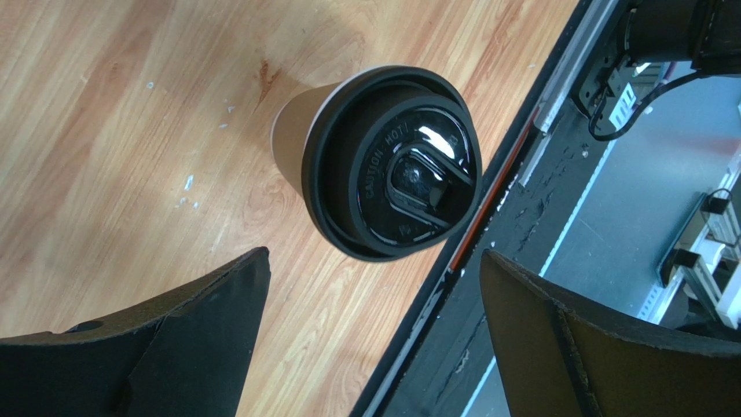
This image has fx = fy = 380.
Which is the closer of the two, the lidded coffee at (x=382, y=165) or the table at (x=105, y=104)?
The lidded coffee
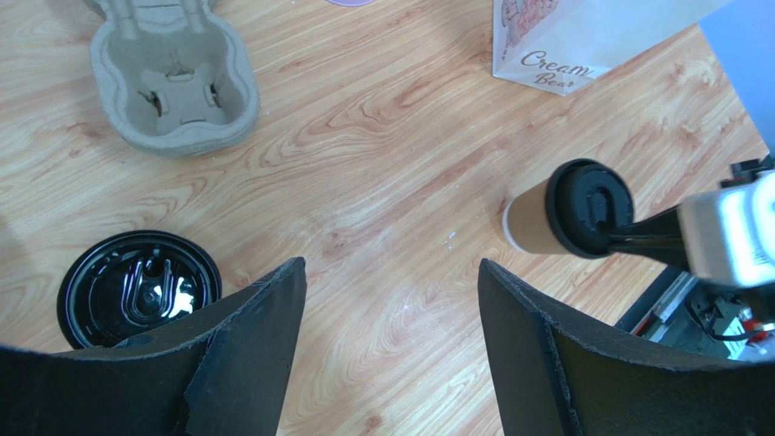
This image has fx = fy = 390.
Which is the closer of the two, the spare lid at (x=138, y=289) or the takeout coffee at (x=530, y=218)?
The spare lid
